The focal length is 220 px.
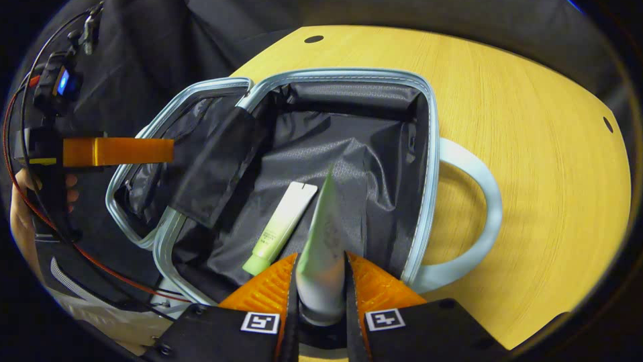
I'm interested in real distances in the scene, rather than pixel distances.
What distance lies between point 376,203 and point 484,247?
0.408 feet

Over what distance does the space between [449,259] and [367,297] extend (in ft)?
0.483

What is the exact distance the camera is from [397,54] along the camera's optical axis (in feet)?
1.158

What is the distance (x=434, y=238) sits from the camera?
197mm

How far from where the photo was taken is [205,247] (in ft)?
0.741

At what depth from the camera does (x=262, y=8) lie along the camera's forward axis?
1.465 ft

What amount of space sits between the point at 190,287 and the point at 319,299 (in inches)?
6.19

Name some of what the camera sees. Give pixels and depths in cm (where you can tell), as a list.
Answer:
- pale green tube (323,249)
- open suitcase (427,137): 17.1 cm
- small green-to-white tube (280,227): 22.7 cm
- yellow table (534,137)

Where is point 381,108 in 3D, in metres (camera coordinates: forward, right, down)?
(0.249, 0.077, -0.103)

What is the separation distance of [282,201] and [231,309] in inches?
7.05

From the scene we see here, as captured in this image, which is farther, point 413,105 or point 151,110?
point 151,110

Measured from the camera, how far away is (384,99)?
0.237m

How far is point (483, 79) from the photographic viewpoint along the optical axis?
0.274 metres

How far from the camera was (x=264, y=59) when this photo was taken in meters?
0.463

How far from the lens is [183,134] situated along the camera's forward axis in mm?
308

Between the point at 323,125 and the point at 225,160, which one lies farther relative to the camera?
the point at 323,125

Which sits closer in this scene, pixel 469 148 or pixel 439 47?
pixel 469 148

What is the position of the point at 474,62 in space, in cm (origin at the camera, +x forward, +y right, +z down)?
(30.0, 33.1, -27.4)
